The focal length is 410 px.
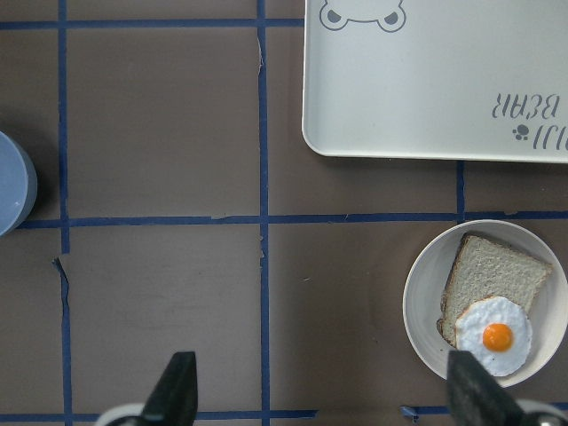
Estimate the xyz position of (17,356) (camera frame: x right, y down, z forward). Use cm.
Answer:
(-32.8, 17.5, 49.6)

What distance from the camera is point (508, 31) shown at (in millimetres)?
499

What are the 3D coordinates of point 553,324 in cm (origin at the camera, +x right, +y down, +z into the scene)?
(31.5, 13.3, 48.5)

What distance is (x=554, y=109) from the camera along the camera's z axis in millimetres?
502

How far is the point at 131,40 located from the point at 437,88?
37.3cm

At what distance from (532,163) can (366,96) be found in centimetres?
22.0

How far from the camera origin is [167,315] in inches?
19.61

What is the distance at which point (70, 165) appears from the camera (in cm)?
49.4

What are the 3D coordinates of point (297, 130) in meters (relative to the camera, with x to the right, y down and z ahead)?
(0.012, -0.099, 0.498)

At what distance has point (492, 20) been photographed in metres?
0.498

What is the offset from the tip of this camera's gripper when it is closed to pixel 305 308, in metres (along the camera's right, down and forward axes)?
(0.010, 0.059, 0.340)

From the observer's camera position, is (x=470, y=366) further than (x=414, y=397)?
No

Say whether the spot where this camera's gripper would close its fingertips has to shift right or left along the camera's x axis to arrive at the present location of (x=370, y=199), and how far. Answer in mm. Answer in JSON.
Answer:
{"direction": "right", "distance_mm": 89}

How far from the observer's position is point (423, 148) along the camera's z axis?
499 mm

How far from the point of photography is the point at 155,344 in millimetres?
498

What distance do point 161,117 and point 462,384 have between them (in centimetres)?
45.1

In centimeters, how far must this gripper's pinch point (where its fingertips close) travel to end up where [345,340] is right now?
36.0

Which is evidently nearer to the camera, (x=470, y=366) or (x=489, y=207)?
(x=470, y=366)

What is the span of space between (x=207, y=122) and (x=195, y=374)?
392 mm

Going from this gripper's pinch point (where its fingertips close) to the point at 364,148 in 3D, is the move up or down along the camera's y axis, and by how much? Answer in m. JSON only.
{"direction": "up", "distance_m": 0.136}

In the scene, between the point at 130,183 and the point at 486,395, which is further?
the point at 130,183

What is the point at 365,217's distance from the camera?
50.0cm

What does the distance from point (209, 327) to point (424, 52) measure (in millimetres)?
424

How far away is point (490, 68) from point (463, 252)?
0.743 ft

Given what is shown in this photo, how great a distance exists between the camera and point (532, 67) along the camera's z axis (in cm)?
50.0
